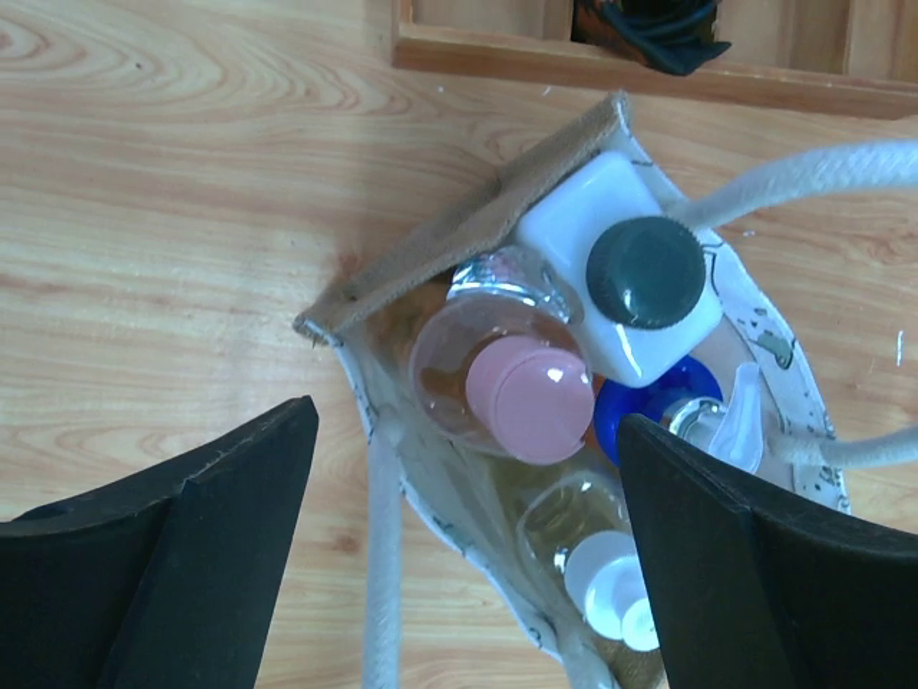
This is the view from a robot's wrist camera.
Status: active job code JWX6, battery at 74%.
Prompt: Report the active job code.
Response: JWX6

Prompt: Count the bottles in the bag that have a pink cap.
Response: There is one bottle with a pink cap.

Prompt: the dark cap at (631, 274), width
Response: Approximately 3.7 centimetres

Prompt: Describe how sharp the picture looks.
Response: Slightly soft, but objects are clear

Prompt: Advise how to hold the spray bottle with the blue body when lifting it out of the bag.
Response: Grip its body, avoid the nozzle

